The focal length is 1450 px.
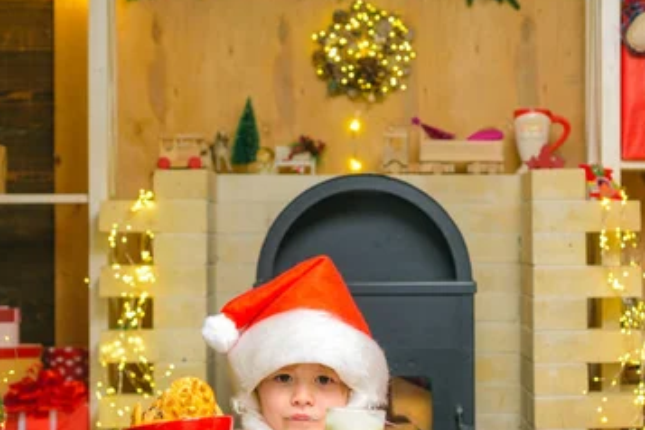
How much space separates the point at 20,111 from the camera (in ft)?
14.8

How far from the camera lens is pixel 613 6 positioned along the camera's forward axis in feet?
13.2

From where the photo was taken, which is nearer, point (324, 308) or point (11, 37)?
point (324, 308)

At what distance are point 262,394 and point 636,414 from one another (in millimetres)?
1613

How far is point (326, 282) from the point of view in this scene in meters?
2.67

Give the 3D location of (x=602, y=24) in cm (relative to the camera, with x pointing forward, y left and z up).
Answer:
(403, -78, 53)

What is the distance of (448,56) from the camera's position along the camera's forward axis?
4416mm

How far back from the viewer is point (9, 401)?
386 centimetres

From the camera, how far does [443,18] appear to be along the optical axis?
4.41 meters

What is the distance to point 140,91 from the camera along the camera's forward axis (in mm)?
4399

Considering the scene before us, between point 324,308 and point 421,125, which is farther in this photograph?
point 421,125

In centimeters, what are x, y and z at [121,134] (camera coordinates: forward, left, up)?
(440, 61, 24)

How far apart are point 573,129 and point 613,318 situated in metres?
0.73

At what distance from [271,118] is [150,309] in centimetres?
72

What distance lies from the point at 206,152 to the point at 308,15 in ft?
1.90

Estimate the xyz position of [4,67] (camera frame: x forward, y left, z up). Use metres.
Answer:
(4.50, 0.99, 0.46)

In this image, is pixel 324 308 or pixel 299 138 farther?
pixel 299 138

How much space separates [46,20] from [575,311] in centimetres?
186

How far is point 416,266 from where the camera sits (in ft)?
12.7

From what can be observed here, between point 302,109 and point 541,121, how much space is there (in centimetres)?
74

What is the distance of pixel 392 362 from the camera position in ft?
12.2
